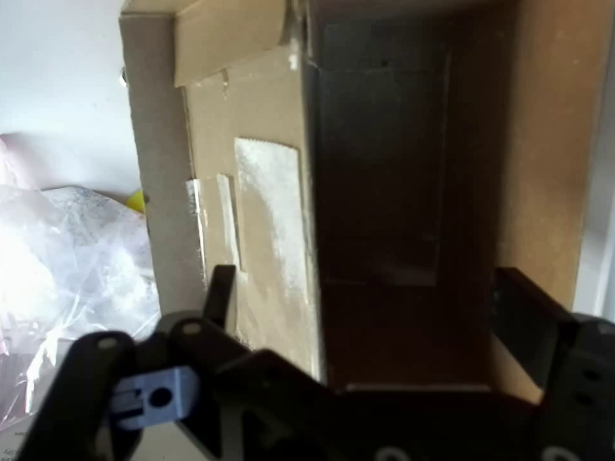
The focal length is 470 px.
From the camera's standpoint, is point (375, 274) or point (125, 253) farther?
point (125, 253)

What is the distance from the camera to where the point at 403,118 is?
339 mm

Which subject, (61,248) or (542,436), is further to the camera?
(61,248)

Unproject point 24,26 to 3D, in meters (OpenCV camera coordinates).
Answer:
(-0.237, -0.171, 0.377)

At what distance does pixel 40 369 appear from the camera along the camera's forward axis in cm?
40.6

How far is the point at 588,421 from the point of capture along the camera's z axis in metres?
0.081

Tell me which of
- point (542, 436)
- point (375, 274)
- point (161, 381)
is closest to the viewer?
point (542, 436)

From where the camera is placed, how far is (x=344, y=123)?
0.343 m

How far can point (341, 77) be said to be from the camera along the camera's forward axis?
334 mm

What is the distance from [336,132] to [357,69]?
1.77 inches

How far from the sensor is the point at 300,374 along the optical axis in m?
0.091

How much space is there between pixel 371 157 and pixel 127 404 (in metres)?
0.276

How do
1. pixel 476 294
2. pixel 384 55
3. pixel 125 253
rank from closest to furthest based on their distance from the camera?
pixel 476 294, pixel 384 55, pixel 125 253

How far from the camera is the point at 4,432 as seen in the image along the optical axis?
392mm

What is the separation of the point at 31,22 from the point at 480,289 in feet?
1.317

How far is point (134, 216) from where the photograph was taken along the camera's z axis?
417 mm

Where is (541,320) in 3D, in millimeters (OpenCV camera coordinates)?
(64, 25, 134)

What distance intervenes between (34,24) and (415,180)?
335mm

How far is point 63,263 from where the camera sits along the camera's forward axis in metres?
0.388

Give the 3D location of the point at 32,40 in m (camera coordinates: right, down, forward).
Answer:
(-0.232, -0.161, 0.381)

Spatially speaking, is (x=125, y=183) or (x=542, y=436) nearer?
(x=542, y=436)
